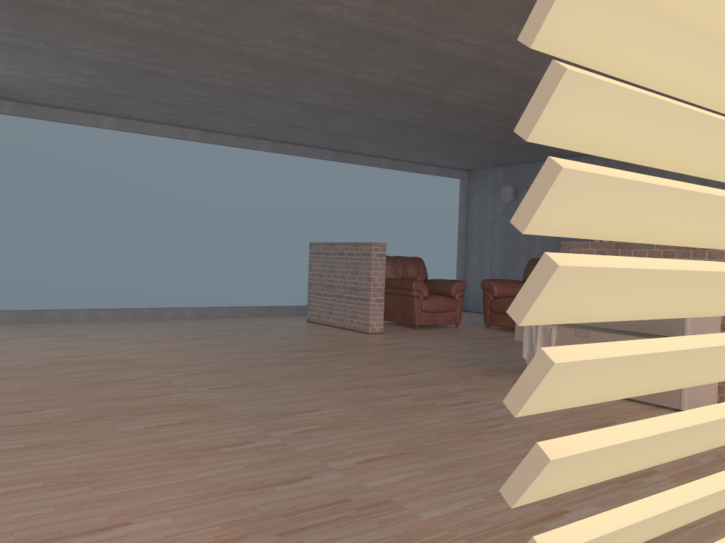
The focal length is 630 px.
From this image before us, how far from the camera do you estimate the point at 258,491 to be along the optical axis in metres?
2.29

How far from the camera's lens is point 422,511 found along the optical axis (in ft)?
7.08

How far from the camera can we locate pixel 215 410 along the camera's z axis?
3.45 meters

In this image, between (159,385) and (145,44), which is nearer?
(159,385)

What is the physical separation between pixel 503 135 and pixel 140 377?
5.42 m

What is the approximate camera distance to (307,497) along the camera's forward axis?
88.5 inches

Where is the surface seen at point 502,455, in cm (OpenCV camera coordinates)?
(63, 83, 282)

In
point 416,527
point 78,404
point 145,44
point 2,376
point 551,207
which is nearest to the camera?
point 551,207

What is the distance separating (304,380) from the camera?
4.39 meters

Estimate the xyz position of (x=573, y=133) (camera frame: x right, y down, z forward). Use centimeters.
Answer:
(15, -10, 45)

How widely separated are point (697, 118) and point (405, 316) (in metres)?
7.53

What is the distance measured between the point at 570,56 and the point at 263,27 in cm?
436

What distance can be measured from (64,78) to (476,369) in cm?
466

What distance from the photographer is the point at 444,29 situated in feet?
14.2

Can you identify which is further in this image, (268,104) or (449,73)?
(268,104)

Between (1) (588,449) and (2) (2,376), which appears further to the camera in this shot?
(2) (2,376)

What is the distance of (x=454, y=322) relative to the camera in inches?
325

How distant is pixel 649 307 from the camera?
52 cm

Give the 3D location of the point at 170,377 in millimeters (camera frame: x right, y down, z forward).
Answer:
(-1323, 729, 4322)

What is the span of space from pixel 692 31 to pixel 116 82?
20.7 feet

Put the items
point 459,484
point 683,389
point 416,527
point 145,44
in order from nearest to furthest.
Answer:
1. point 416,527
2. point 459,484
3. point 683,389
4. point 145,44

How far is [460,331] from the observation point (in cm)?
778

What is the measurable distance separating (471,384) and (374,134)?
4514 millimetres
